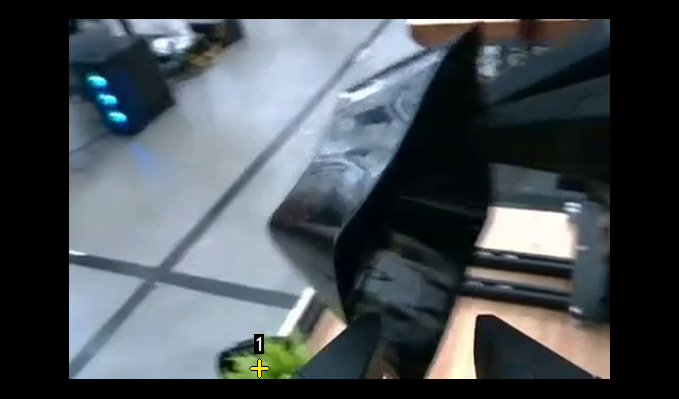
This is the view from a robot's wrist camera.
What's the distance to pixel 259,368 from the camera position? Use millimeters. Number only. 416
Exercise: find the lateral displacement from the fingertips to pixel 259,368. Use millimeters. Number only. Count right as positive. -127
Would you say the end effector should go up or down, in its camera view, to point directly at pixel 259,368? down
